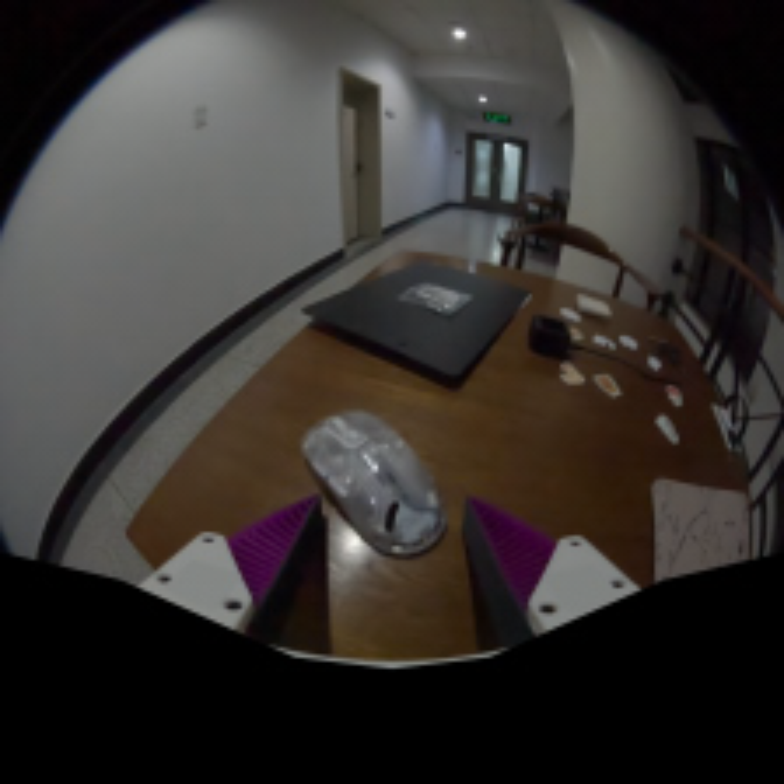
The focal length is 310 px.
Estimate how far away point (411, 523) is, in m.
0.18
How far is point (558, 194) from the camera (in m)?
3.98
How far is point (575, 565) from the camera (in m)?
0.08
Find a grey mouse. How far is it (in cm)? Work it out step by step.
Position in the image: (376, 481)
Edge pixels: (340, 509), (415, 457)
Size in pixels = √((415 - 340)² + (509 - 457)²) = 91 px
Actual size ≈ 6.0 cm
Depth = focal length × actual size / size in pixels = 310 × 6.0 / 91 = 20.4 cm
